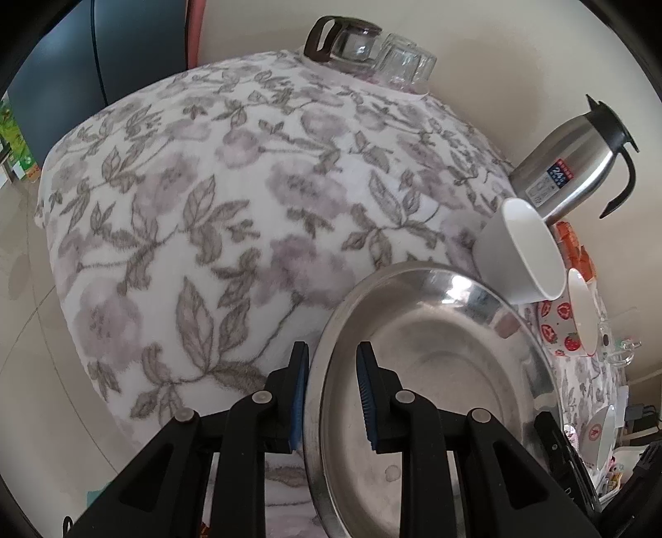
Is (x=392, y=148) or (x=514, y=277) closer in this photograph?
(x=514, y=277)

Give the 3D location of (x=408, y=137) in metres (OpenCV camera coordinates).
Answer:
(0.106, -0.199, 0.290)

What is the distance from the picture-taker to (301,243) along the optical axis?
0.187 metres

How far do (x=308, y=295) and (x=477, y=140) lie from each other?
0.458m

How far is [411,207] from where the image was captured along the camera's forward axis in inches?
9.09

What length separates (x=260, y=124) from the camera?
8.99 inches

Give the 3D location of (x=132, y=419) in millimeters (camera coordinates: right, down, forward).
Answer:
(-128, 87, 109)

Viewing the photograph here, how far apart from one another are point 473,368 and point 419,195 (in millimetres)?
174

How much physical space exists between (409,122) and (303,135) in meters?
0.186

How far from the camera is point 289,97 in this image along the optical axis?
0.869 ft

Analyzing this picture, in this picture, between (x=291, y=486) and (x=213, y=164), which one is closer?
(x=291, y=486)

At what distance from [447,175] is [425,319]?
0.210m

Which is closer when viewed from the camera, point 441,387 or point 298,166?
point 441,387

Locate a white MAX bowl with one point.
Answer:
(526,252)

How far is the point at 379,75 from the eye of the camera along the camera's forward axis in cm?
31.8

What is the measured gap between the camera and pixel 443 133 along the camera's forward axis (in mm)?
332

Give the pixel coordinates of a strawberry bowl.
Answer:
(562, 326)

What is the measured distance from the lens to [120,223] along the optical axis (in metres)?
0.152

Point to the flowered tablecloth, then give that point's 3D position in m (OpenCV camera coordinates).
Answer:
(206, 206), at (-0.098, -0.062, 0.178)

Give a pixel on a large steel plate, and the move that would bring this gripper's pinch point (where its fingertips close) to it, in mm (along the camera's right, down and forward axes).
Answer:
(435, 352), offset (75, 14, 36)

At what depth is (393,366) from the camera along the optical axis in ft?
0.499
